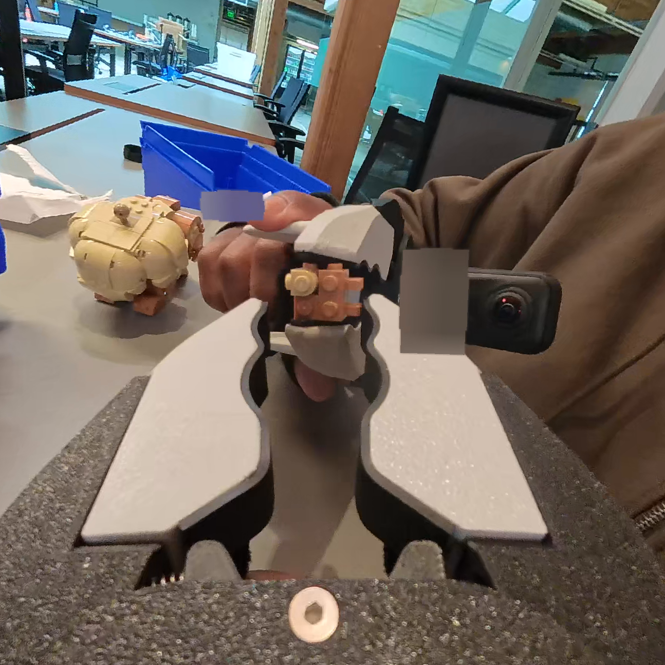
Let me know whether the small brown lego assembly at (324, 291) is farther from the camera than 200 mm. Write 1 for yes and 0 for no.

0

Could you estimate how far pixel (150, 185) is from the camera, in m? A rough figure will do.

roughly 0.72 m

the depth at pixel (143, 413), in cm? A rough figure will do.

roughly 8 cm

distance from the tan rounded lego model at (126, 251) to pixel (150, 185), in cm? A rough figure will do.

roughly 53 cm

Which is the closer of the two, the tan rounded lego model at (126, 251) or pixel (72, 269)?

the tan rounded lego model at (126, 251)

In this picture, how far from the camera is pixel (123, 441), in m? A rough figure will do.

roughly 0.08 m

